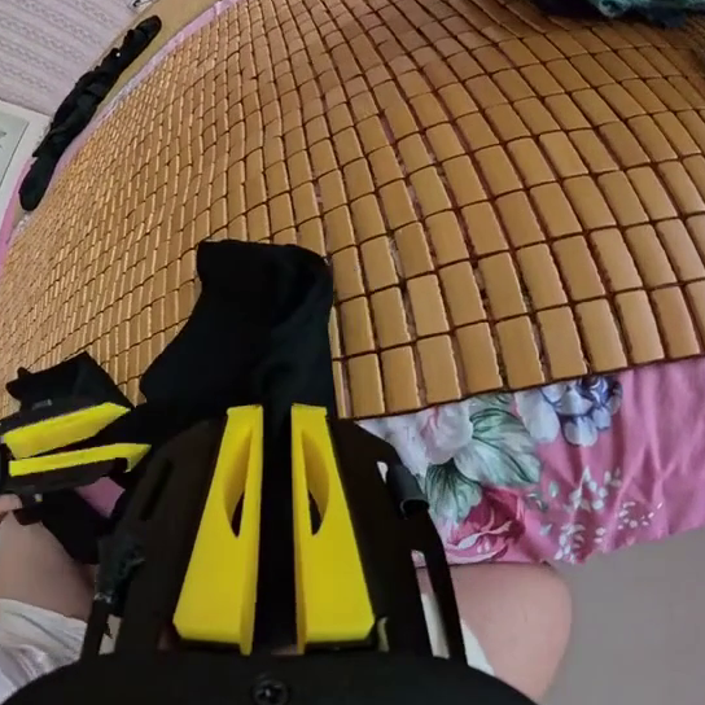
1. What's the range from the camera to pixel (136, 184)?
Around 19.3 inches.
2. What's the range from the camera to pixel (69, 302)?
Around 20.0 inches.
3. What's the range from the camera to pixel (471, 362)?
Around 8.5 inches.
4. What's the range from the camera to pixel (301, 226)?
Around 11.8 inches.
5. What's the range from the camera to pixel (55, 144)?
Around 32.4 inches.
